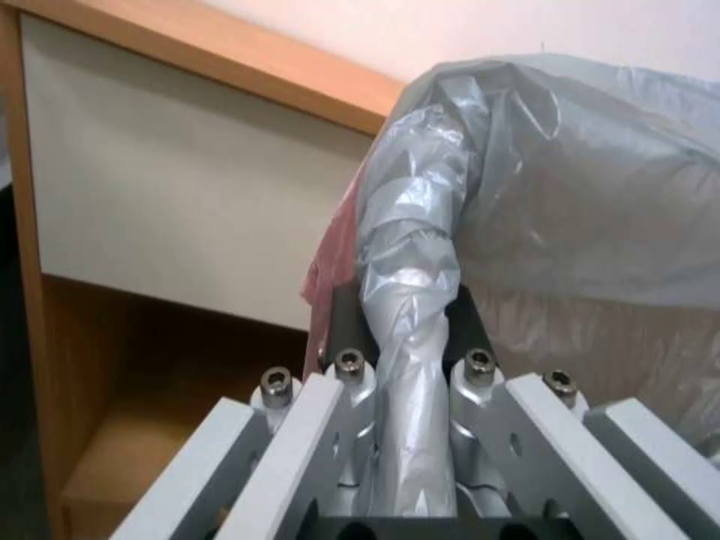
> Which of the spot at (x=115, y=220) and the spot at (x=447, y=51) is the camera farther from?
The spot at (x=447, y=51).
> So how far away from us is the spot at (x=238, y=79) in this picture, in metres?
0.231 m.
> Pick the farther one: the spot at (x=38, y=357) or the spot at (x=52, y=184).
The spot at (x=38, y=357).
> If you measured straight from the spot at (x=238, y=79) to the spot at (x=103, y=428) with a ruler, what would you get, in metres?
0.396 m.
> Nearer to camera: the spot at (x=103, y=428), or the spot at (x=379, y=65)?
The spot at (x=103, y=428).
